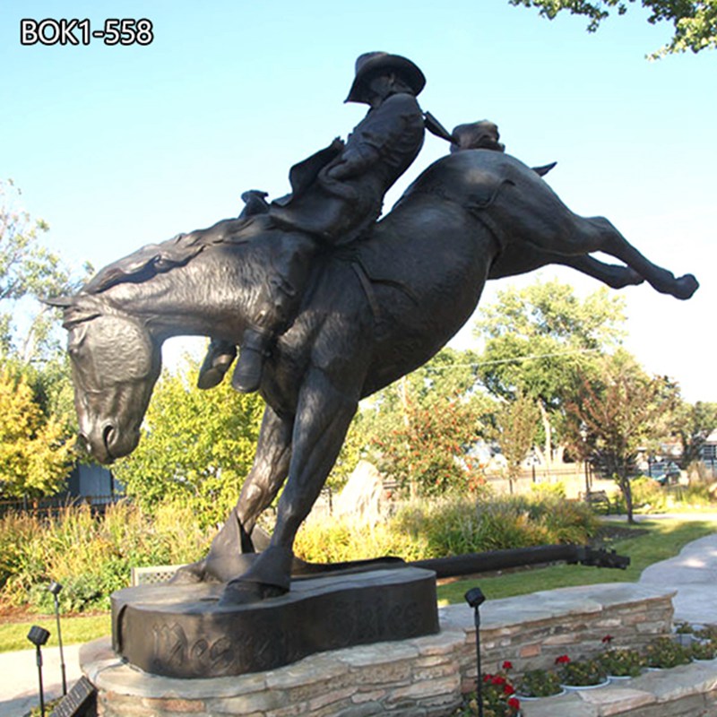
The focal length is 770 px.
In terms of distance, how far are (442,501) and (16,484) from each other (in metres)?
8.27

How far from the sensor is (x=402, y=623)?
12.9 feet

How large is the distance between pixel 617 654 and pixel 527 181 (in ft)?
9.89

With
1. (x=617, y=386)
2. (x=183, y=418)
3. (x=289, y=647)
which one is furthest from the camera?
(x=617, y=386)

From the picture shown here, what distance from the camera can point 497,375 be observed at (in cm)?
4631

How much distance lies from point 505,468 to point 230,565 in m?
28.4

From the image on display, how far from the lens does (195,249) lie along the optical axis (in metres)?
3.76

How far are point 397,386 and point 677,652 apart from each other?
37.2 meters

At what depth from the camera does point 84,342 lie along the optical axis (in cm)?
362

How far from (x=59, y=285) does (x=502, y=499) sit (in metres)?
22.6

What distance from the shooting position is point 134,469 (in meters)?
13.3

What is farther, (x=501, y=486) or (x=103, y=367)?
(x=501, y=486)

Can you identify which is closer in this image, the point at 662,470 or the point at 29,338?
the point at 29,338

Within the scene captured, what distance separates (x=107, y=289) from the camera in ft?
12.0

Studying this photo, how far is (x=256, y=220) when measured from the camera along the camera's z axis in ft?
12.7

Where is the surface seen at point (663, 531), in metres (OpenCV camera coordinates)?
(6.36, 3.61, 16.08)

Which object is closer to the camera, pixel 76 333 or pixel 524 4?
pixel 76 333

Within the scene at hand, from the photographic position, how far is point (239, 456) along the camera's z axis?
1273cm

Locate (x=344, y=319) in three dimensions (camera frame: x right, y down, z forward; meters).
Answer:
(-0.07, -0.19, 3.82)

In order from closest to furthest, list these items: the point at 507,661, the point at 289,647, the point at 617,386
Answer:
the point at 289,647 < the point at 507,661 < the point at 617,386

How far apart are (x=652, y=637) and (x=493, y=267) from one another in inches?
109

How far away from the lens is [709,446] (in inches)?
2274

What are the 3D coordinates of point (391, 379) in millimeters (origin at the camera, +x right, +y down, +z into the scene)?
(180, 116, 4246)
